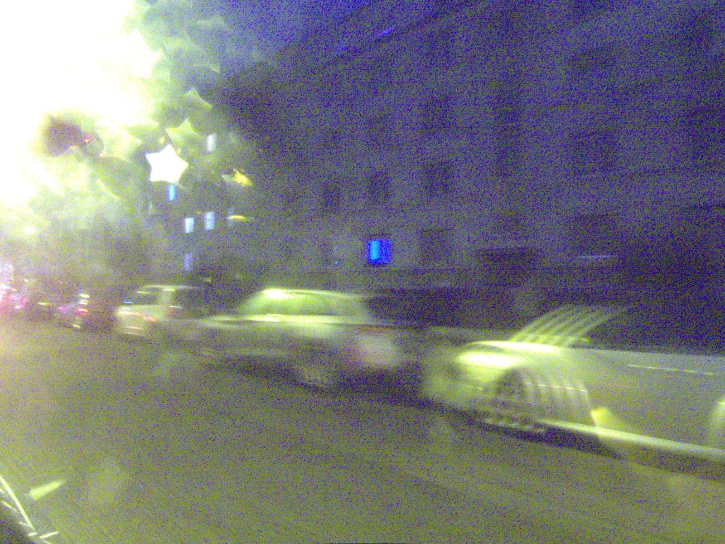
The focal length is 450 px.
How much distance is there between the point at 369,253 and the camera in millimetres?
23916

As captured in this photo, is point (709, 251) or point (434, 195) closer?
point (709, 251)

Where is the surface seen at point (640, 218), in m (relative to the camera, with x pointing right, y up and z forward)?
(9.50, 1.78, 15.29)

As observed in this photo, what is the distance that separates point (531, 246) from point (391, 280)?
710 centimetres

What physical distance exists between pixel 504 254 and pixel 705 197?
692cm

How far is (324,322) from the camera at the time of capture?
6.43m

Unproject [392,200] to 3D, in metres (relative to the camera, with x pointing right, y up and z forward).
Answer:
(1.51, 3.47, 22.66)

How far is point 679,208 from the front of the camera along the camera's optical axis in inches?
573

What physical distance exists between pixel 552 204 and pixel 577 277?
2898 millimetres

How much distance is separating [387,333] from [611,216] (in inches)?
524

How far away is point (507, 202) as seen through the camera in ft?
62.5

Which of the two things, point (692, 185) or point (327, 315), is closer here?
point (327, 315)

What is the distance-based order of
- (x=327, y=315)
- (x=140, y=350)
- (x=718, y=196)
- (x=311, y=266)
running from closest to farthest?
1. (x=327, y=315)
2. (x=140, y=350)
3. (x=718, y=196)
4. (x=311, y=266)

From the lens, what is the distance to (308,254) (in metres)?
26.8

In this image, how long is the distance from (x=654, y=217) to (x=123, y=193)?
923 inches

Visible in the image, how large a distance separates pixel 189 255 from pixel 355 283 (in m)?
18.5

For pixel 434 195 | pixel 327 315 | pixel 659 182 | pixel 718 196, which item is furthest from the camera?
pixel 434 195

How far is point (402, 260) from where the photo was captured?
72.4 ft

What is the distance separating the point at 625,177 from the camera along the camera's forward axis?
15.6 m

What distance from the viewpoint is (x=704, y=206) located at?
46.3 ft

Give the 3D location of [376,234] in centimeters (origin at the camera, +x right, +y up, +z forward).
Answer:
(72, 186, 2326)

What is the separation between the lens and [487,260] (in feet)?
62.9

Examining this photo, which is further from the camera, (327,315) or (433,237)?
(433,237)
